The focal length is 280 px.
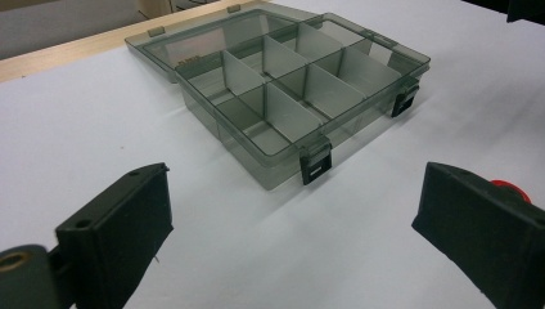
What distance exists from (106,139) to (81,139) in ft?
0.067

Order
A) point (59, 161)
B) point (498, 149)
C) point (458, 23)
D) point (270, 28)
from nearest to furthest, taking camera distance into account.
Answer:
point (59, 161), point (498, 149), point (270, 28), point (458, 23)

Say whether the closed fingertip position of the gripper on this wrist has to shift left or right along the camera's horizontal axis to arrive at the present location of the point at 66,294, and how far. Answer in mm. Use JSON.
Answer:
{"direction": "left", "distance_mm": 52}

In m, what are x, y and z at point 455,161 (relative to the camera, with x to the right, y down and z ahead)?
(0.153, 0.006, 0.232)

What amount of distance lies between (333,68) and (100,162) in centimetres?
22.1

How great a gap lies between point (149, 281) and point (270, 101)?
0.154 meters

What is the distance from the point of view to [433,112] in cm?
27.4

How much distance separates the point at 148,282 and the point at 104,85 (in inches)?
8.51

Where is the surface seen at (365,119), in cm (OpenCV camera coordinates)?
(8.0, -3.1, 24.0)

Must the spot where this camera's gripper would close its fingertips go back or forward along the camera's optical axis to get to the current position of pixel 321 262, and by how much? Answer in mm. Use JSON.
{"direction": "forward", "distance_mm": 61}

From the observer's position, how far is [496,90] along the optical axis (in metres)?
0.300

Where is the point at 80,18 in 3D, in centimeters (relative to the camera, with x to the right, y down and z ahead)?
(-129.9, -91.9, 187.0)

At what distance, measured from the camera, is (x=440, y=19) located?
0.415 metres

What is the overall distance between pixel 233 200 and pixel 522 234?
0.165 meters

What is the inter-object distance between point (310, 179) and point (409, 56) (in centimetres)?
16.3

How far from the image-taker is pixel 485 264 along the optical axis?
0.226ft

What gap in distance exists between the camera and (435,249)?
18.1 centimetres

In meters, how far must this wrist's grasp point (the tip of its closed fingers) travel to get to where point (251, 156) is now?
0.089

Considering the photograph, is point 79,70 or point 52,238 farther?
point 79,70

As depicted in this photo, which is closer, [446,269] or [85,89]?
[446,269]

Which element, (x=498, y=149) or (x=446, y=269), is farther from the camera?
(x=498, y=149)

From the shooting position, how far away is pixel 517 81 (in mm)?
313

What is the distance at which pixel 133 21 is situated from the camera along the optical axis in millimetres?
1872

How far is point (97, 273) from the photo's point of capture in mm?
60

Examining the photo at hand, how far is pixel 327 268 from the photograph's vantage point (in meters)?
0.172

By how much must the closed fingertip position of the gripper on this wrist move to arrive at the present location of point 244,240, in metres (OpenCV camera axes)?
(-0.028, 0.048, 0.069)

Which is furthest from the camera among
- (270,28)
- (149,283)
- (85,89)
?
(270,28)
